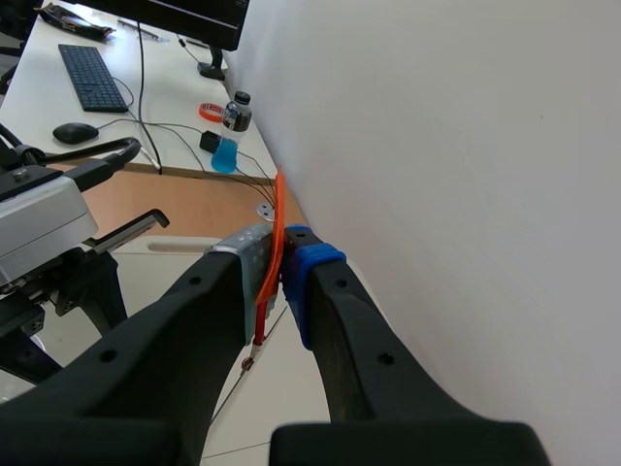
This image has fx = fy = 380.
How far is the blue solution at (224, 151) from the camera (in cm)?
101.3
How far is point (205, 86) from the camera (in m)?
1.38
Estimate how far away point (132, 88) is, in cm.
116.1
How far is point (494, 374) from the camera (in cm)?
57.1
